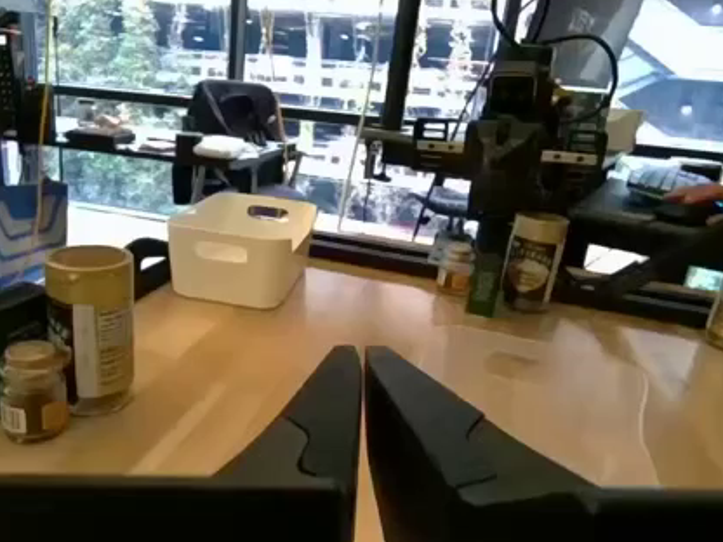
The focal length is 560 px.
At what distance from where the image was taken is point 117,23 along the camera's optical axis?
3.442 m

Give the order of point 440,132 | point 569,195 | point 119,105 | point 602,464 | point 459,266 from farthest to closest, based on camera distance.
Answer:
point 119,105
point 569,195
point 459,266
point 440,132
point 602,464

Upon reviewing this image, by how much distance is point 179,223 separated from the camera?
0.611 metres

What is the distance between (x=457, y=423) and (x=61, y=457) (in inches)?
13.68

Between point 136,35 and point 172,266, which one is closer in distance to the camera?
point 172,266

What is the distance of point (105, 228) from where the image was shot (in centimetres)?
339.7

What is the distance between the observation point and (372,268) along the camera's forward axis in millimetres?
781

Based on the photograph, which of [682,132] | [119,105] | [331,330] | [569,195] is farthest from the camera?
[119,105]

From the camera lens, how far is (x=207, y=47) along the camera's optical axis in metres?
3.423

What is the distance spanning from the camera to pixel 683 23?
307.8cm

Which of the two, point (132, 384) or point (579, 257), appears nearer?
point (132, 384)

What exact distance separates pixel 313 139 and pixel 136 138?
4.304 feet

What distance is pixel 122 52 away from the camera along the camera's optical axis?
3.482 metres

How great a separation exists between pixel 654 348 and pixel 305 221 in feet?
1.393

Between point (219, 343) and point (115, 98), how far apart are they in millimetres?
3495

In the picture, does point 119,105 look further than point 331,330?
Yes

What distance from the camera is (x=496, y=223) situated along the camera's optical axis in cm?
72.4

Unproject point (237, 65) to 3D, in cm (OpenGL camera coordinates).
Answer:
(-77.5, 127.9, -342.6)

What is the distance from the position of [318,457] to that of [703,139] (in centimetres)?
368.0

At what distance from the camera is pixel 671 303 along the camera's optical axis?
0.737 m

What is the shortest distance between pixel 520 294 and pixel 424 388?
620 millimetres

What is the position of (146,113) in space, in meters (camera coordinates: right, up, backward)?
(-1.372, 1.006, -3.454)

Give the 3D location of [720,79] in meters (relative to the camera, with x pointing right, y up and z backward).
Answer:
(1.825, 0.986, -3.112)
